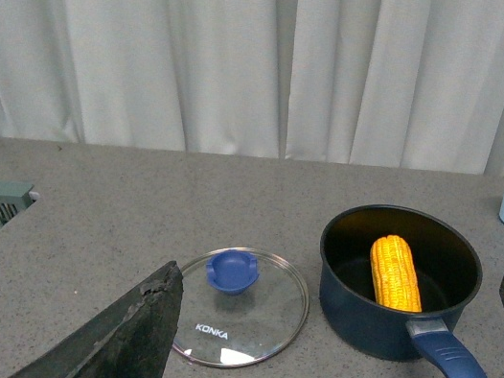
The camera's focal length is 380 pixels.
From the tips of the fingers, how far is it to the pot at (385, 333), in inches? 11.1 in
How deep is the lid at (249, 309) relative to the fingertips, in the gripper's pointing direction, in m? 0.236 m
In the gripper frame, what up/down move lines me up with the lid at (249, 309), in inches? down 9.8 in
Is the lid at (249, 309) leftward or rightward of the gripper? left
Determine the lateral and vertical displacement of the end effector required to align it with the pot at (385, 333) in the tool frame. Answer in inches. right 2.6 in, then down 8.5 in
